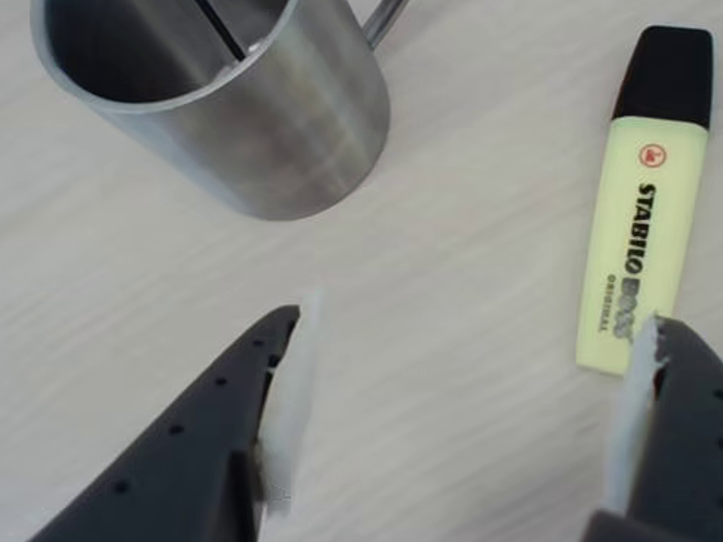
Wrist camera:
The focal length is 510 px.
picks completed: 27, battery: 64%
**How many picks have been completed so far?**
27 picks have been completed.

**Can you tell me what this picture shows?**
It shows a robot gripper's view of a light wood-look surface with a steel mug and a Stabilo Boss highlighter on it.

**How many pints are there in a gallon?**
Eight pints

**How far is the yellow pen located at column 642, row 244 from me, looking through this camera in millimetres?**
Somewhere near 216 mm.

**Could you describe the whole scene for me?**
A brushed metal mug holding a thin black stick stands at the upper left of a pale, wood-grained surface. A light yellow highlighter with a black cap lies on the right. Two dark gripper fingers with whitish inner pads reach in from the bottom corners.

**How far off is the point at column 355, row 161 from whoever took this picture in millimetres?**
That's 238 mm.

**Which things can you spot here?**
I can see a metal mug with a thin black stick in it, a pale yellow highlighter, two dark gripper fingers and a light tabletop.

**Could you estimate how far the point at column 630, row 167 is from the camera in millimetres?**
That's 221 mm.

